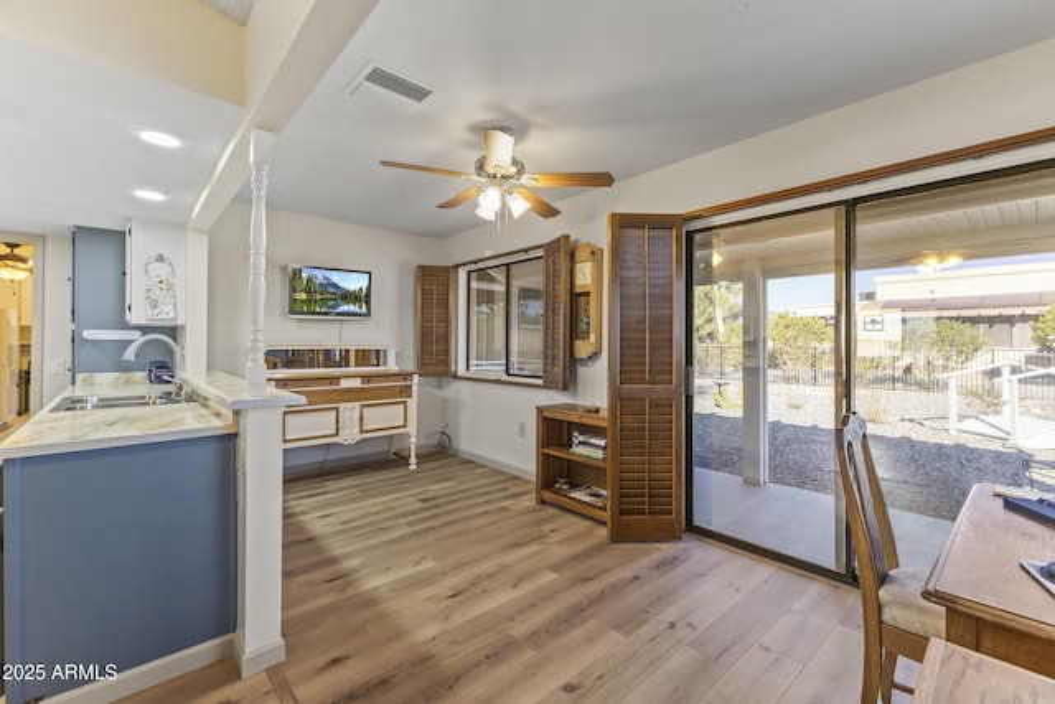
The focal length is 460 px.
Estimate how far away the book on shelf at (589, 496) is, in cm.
339.6
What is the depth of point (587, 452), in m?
3.385
